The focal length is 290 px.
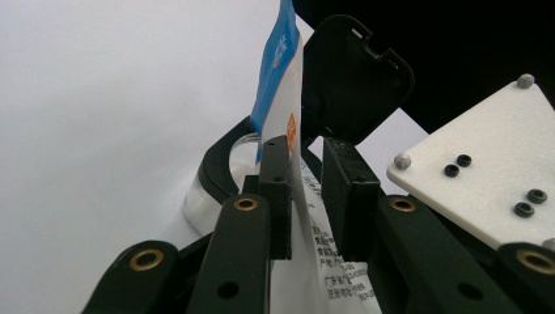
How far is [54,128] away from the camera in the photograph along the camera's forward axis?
218mm

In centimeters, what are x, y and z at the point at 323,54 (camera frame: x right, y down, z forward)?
(3.0, -6.8, 18.6)

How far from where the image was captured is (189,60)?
0.317m

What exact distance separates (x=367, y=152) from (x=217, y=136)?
19.6cm

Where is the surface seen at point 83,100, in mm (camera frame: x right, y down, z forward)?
(-166, -49, 240)

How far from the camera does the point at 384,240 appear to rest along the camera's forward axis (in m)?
0.070

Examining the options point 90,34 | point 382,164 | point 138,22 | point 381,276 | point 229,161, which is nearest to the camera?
point 381,276

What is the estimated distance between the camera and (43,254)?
0.582ft

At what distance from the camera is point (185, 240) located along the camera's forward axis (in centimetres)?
21.8

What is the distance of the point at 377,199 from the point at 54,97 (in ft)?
0.875

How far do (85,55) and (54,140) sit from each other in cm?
9.7

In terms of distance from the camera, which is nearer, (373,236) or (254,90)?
(373,236)

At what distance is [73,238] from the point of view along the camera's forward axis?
0.617 feet

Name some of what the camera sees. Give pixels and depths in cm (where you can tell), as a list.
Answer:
- glass jar [215,190]
- open black flip lid [352,79]: 18.6 cm
- pouch [295,131]: 11.6 cm

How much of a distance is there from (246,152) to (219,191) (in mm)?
50

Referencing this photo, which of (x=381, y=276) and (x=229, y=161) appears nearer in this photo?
(x=381, y=276)

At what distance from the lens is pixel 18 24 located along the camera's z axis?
25.1 cm

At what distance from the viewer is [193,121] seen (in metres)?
0.278
